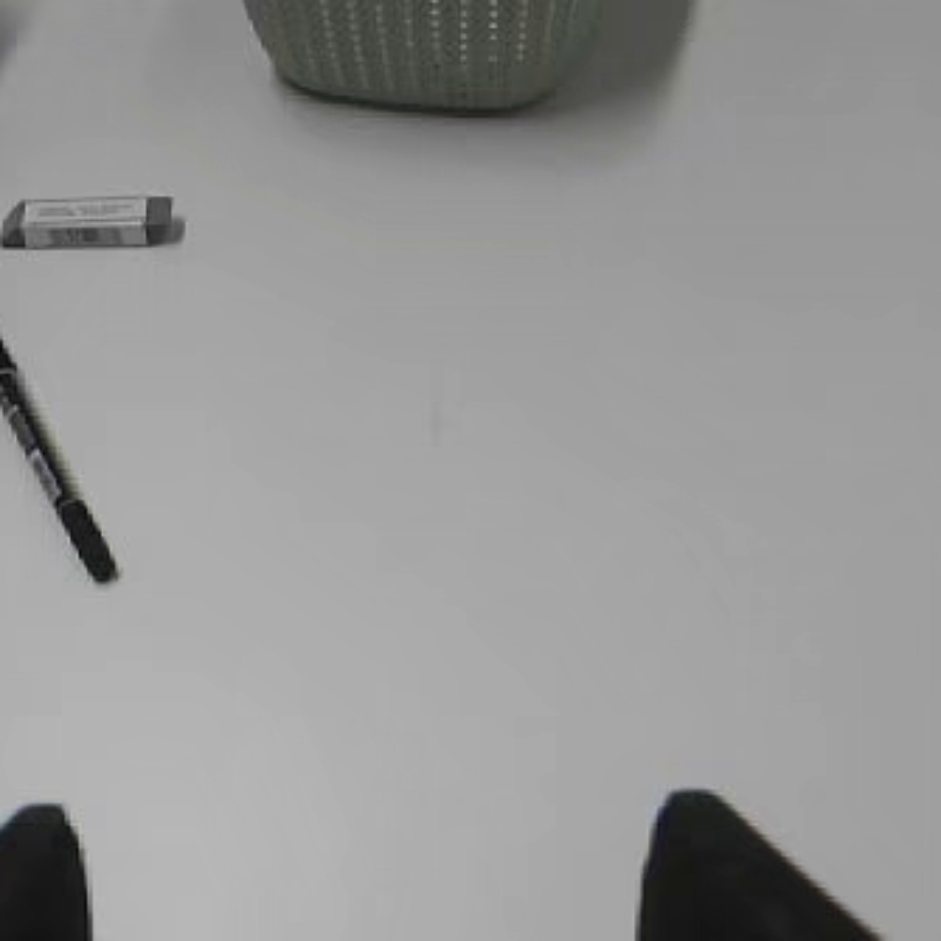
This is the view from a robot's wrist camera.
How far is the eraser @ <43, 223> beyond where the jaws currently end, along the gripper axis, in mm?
411
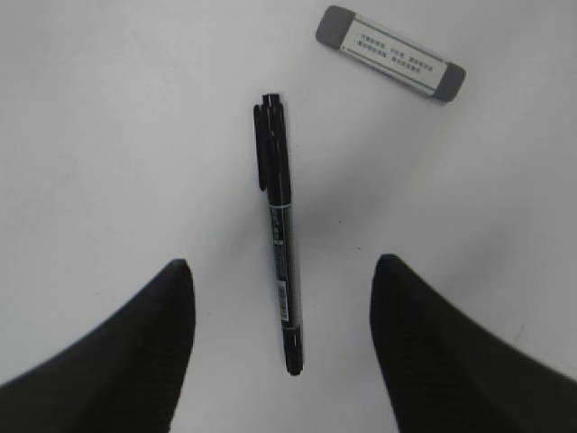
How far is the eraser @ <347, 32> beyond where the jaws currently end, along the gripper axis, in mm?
96
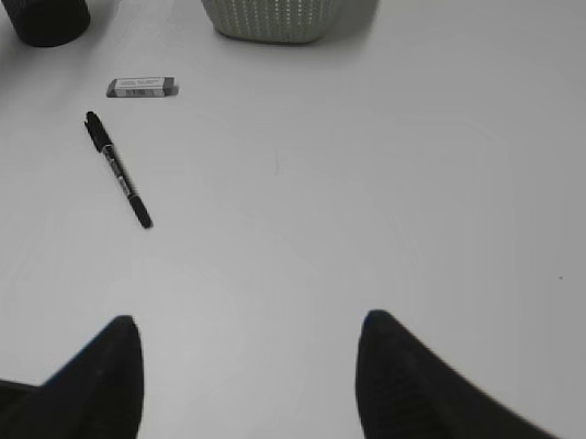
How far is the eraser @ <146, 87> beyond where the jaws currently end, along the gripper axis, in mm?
409
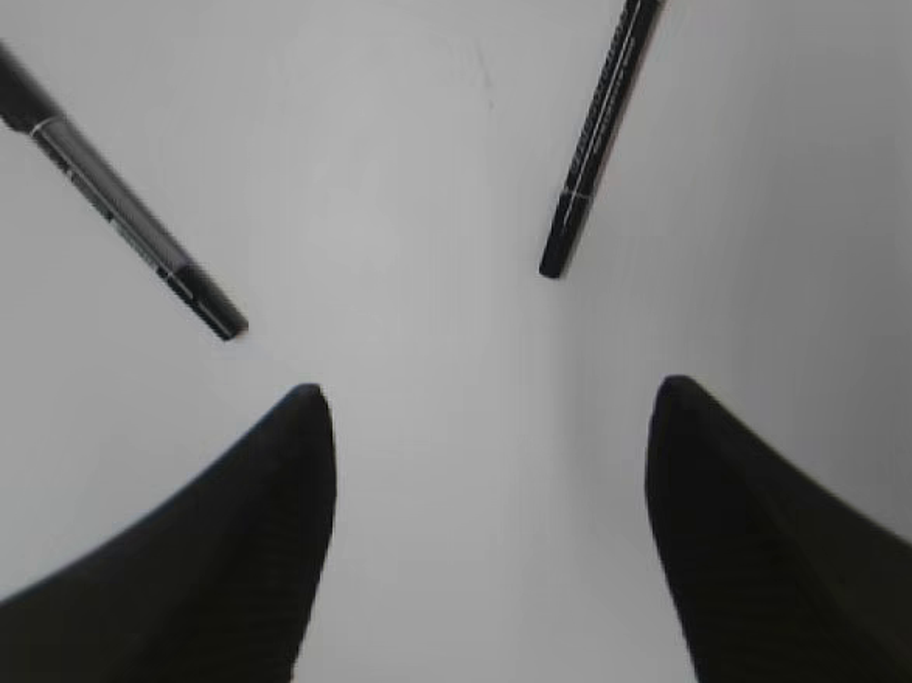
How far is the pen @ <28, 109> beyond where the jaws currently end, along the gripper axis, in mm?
150
